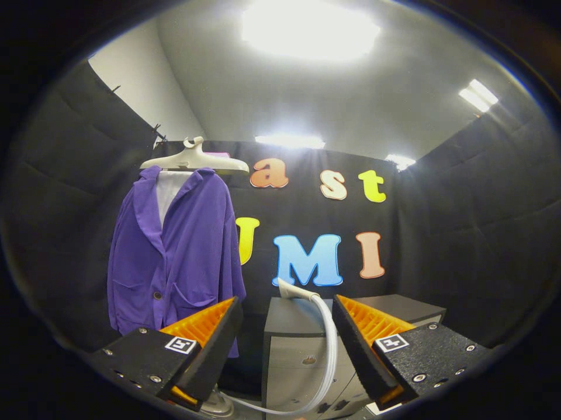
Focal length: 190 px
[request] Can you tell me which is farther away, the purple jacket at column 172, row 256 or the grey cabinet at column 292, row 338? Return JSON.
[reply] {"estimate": "purple jacket"}
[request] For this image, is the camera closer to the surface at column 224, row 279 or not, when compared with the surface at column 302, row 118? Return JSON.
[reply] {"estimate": true}
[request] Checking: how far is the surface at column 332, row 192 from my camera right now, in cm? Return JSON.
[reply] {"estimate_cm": 111.4}
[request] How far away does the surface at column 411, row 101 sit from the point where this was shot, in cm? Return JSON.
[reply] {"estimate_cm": 165.8}
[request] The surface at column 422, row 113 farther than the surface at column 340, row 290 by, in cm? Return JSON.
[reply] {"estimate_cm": 92.4}
